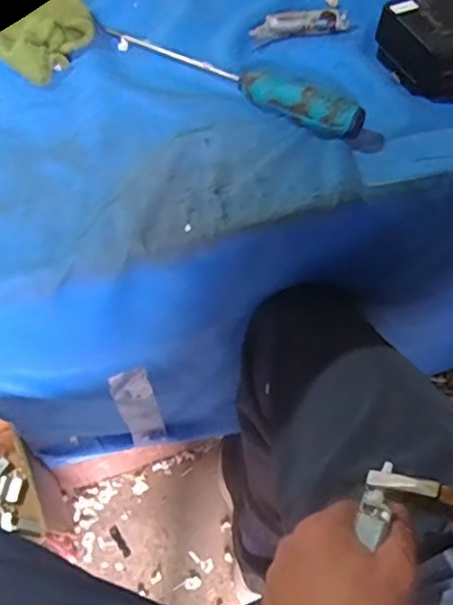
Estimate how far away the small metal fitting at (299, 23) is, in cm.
56.5
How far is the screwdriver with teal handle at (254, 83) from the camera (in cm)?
51.0
